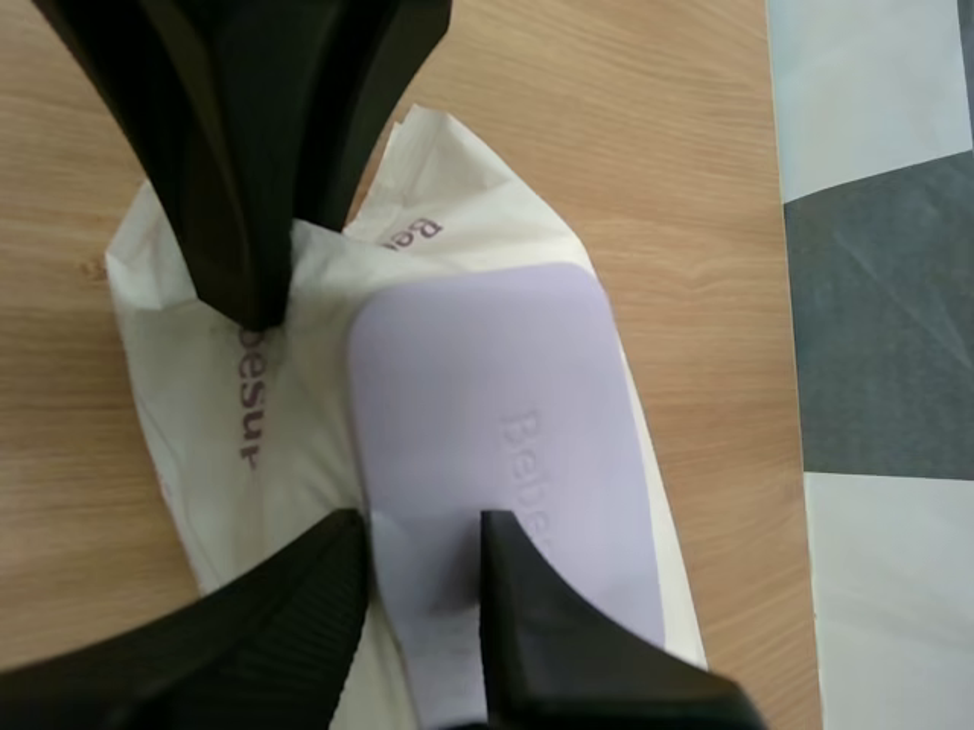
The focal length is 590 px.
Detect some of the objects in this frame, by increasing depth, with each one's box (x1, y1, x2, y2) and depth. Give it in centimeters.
1. lavender plastic case: [349, 265, 664, 727]; 12.5 cm
2. grey white checkered cloth: [770, 0, 974, 730]; 30.5 cm

